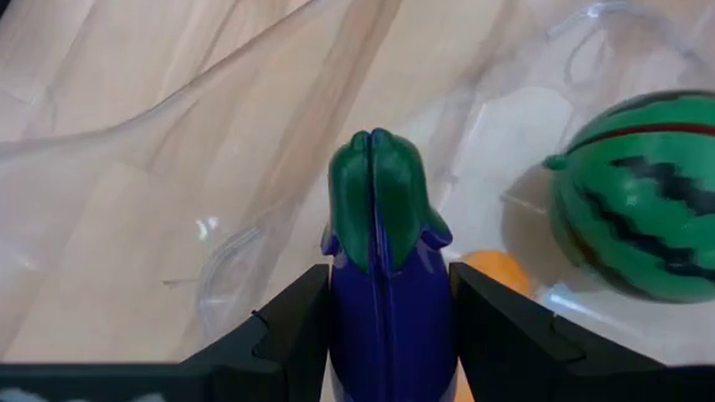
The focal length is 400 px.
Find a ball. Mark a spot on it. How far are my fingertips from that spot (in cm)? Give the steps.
Where the fingertips would meet: pixel (389, 279), depth ≈ 10.9 cm
Ball: pixel (653, 198), depth ≈ 9.8 cm
Forward = object depth - fingertip depth = 9.8 - 10.9 = -1.1 cm
Right of the fingertips ≈ 6.4 cm
Down from the fingertips ≈ -2.2 cm
Straight-line distance = √(forward² + right² + down²) = √((-1.1)² + 6.4² + (-2.2)²) = 6.9 cm
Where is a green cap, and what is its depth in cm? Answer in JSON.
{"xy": [377, 198], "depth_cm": 8.2}
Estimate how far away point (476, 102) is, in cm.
16.7
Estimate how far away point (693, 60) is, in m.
0.161
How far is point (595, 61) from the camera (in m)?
0.165
